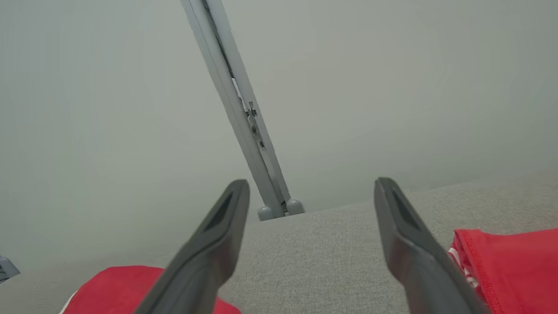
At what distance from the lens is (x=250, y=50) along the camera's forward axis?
0.654 meters

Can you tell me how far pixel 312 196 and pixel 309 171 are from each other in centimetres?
7.1

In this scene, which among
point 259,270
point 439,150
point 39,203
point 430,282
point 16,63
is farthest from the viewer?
point 39,203

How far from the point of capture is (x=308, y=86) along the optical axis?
0.657 metres

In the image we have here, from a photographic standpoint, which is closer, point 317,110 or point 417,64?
point 417,64

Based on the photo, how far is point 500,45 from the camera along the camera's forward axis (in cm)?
53.3

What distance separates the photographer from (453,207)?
366mm

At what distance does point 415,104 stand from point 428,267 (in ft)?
2.015

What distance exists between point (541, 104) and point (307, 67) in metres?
0.467

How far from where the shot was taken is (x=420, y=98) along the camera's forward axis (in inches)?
24.00

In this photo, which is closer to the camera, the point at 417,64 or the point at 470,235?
the point at 470,235

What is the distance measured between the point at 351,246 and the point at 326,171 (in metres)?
0.385

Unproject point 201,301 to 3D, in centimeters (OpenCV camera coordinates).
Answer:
(-1.7, 3.3, 7.1)

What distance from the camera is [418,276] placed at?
0.226 feet

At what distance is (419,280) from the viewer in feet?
0.223

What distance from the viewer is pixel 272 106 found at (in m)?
0.696

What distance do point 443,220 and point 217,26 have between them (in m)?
0.554

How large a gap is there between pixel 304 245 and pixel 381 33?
1.398 feet

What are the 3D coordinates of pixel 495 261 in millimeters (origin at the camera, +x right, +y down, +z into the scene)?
(165, 80, 222)

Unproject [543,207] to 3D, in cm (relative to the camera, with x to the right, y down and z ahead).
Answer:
(29.2, 5.6, 31.3)

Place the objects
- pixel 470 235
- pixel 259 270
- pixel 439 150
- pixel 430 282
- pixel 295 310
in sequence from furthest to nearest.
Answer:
pixel 439 150 > pixel 259 270 > pixel 295 310 > pixel 470 235 > pixel 430 282

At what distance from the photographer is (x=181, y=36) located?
664 mm

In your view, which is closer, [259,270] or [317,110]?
[259,270]
